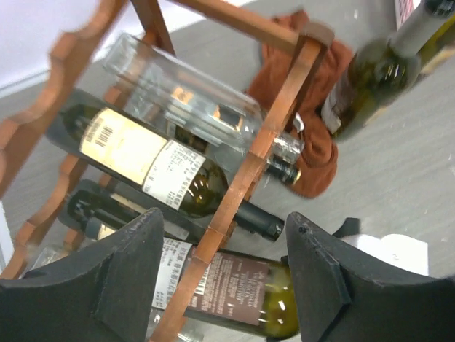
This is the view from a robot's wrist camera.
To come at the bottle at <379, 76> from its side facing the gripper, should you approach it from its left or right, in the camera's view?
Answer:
left
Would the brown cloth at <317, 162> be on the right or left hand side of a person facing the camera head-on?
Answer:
left
